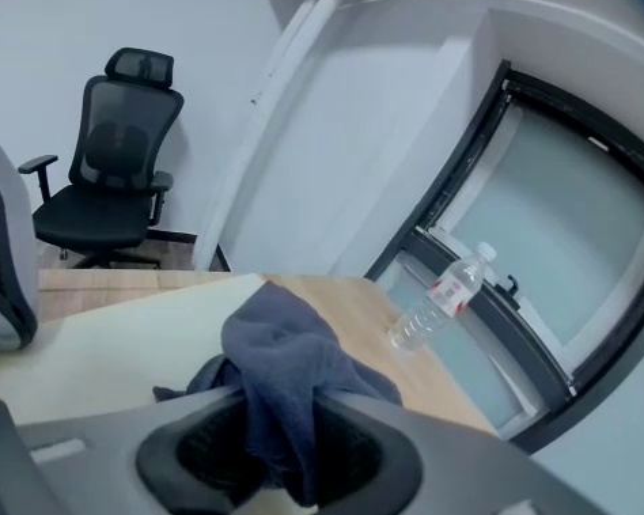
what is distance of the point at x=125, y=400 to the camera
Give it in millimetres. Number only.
51
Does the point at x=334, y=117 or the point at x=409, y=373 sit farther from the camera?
point at x=334, y=117
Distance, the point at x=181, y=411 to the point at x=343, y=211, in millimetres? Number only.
738
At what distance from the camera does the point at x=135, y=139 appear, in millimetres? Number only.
702
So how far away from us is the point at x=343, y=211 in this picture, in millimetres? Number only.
745
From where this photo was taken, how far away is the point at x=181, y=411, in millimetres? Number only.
53
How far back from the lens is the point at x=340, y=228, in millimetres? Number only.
727
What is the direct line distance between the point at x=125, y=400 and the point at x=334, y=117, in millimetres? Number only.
1040
